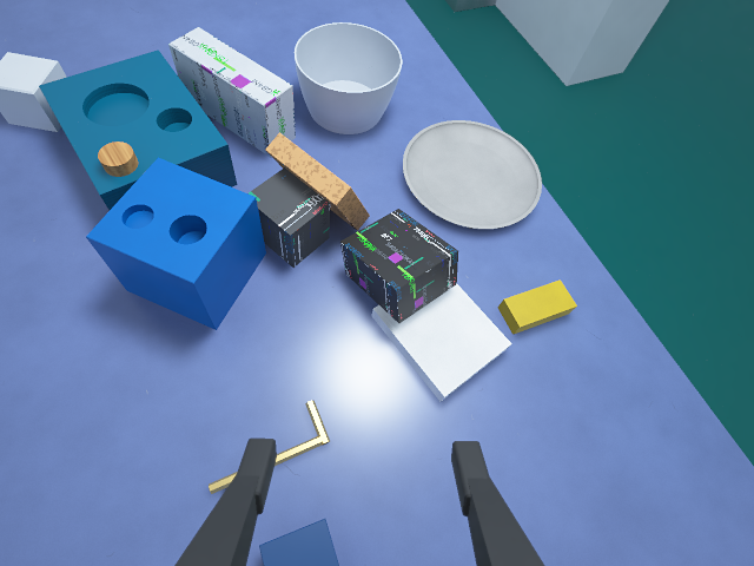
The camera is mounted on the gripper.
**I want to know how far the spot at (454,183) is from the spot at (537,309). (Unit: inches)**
Approximately 6.0 inches

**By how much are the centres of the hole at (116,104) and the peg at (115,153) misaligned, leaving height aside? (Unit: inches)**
Approximately 2.7 inches

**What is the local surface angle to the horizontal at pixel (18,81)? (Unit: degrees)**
Approximately 0 degrees

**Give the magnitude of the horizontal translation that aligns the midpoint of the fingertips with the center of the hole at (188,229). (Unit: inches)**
Approximately 7.7 inches

